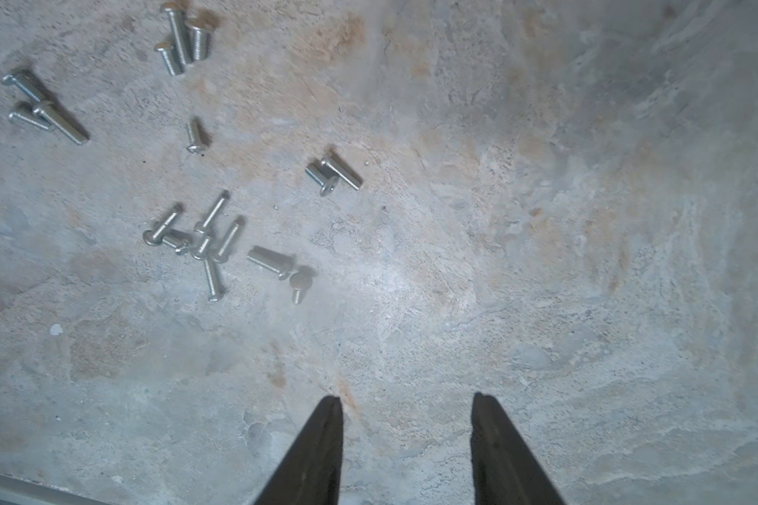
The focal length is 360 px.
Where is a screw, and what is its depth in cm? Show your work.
Position in the image: (153, 235)
Edge pixels: (146, 243), (182, 210)
Size in the image = √((182 − 146)² + (243 − 210)²) = 49 px
Physical size ≈ 2.5 cm
Depth = focal length × physical size / size in the image = 360 × 2.5 / 49 = 18.4 cm
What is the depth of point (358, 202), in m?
0.186
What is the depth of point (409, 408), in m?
0.217
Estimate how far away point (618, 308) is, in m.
0.190
